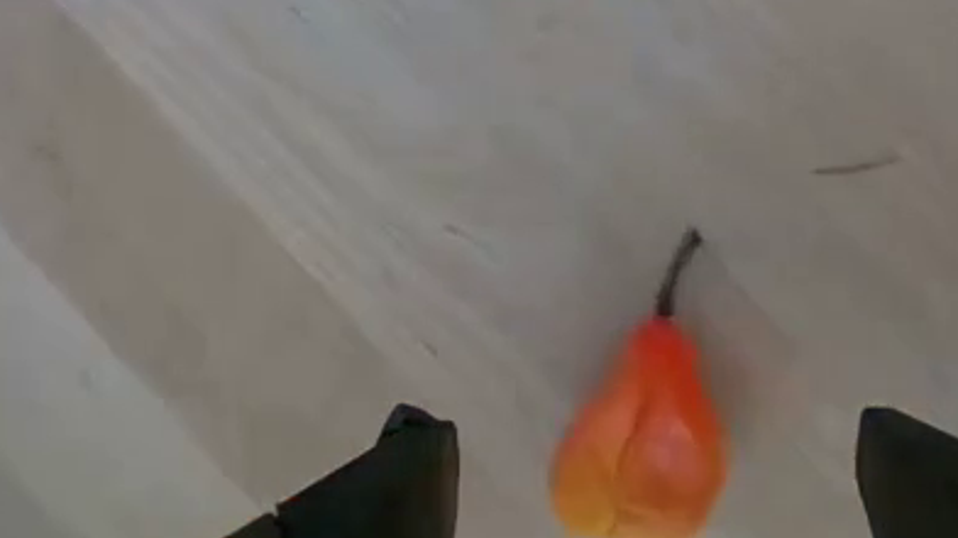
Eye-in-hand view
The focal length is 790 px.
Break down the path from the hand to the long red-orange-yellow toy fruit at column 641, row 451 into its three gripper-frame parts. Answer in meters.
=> 0.001m left, then 0.005m down, then 0.004m forward
